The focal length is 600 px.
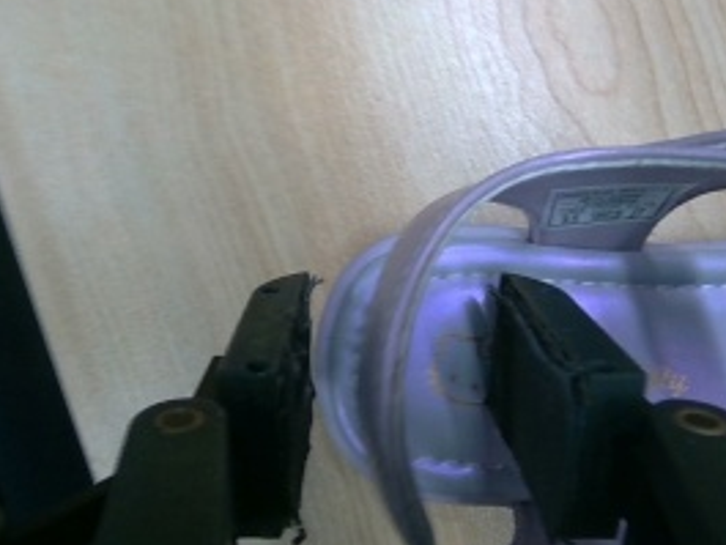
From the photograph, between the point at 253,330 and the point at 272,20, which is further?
the point at 272,20

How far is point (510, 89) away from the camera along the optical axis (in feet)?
0.419

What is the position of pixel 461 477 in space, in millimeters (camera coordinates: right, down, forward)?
(17, 35, 102)

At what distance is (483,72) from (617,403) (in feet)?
0.275

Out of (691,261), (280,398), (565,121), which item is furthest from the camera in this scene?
(565,121)

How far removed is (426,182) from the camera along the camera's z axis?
0.129 metres

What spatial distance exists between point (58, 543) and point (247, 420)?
0.023 meters

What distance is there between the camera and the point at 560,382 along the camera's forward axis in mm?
69

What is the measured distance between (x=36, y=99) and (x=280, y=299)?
0.286ft

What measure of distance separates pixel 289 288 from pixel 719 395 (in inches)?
2.94

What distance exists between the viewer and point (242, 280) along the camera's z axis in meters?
0.132

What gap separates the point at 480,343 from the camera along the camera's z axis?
0.337 feet

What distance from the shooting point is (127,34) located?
0.435 feet

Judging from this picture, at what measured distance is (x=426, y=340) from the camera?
4.15 inches

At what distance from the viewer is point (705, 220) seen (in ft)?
0.353

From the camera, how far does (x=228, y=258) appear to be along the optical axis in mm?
132

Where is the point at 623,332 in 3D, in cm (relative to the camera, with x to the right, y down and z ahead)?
(4.5, 1.1, 10.4)

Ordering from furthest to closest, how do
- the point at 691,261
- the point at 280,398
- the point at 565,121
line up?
1. the point at 565,121
2. the point at 691,261
3. the point at 280,398

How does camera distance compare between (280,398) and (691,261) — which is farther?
(691,261)

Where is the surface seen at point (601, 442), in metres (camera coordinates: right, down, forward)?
(0.027, 0.019, 0.067)

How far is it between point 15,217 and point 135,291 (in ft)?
0.108

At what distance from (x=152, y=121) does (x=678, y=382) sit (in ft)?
0.386
